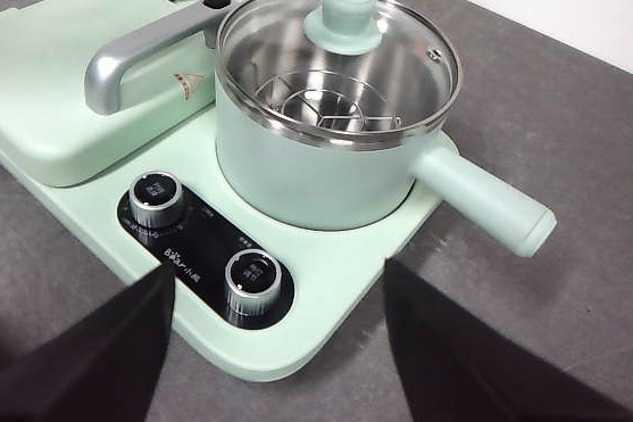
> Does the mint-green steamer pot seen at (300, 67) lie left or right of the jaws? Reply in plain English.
Horizontally, the mint-green steamer pot seen at (300, 67) is offset from the gripper to the right.
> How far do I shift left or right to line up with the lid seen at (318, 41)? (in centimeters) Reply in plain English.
The arm's lateral step to align the jaws with the lid seen at (318, 41) is 2.4 cm right.
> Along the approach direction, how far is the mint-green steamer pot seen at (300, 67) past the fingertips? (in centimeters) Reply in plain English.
Depth-wise, along the approach, the mint-green steamer pot seen at (300, 67) lies in front of the fingers by 27.9 cm.
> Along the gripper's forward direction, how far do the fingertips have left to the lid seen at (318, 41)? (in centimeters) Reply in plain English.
The approach-axis offset between the TCP and the lid seen at (318, 41) is 21.1 cm.
